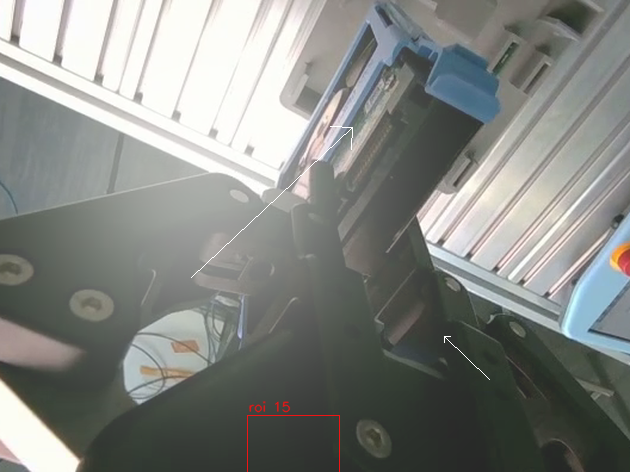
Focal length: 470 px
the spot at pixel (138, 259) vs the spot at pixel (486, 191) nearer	spot at pixel (138, 259)
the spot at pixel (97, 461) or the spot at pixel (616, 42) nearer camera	spot at pixel (97, 461)
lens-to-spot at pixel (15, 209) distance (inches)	59.5
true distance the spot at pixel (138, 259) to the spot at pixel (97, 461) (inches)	1.5
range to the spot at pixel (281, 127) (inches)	18.7
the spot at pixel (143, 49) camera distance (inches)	17.5
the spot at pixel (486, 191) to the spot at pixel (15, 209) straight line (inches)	59.9
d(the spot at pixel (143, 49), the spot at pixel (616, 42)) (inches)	17.0
